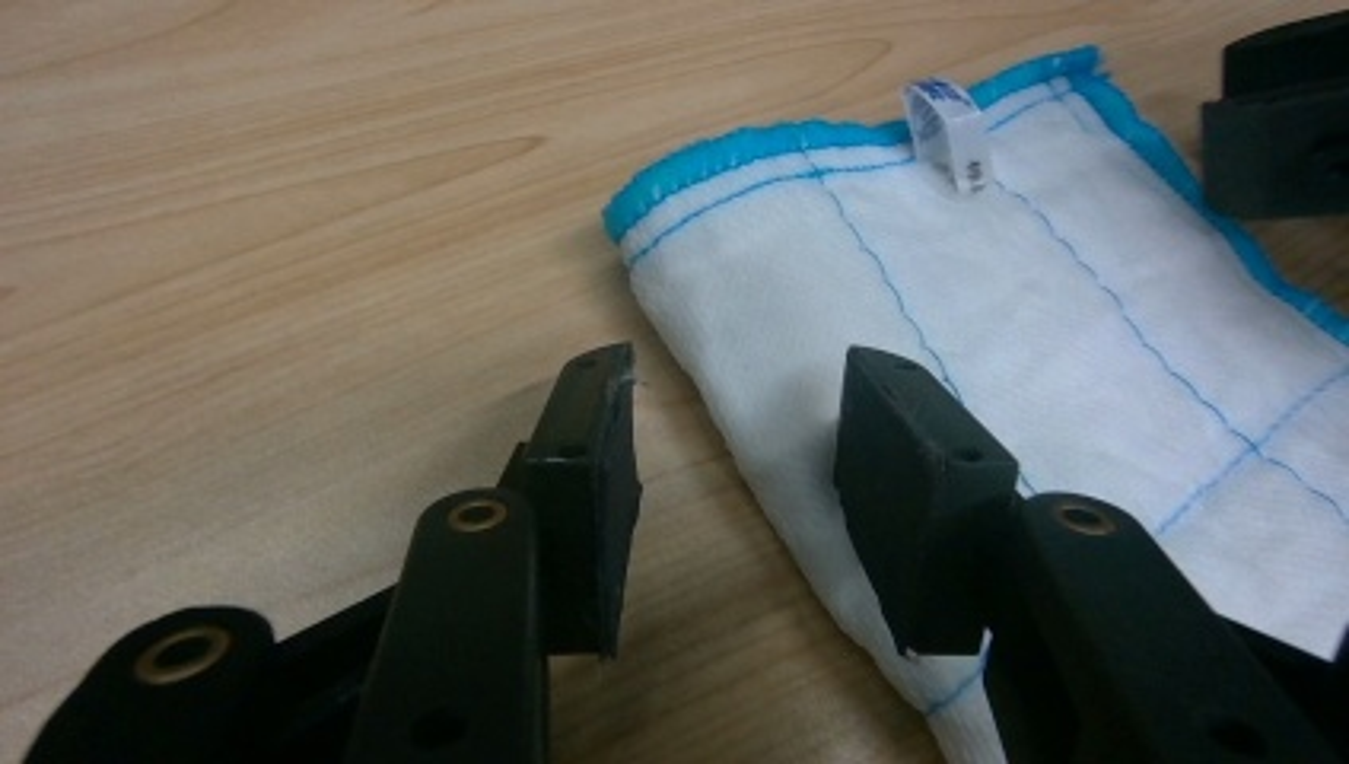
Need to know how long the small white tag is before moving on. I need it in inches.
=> 0.8 inches
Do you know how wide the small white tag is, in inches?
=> 0.5 inches
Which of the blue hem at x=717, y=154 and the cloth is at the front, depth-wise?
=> the blue hem
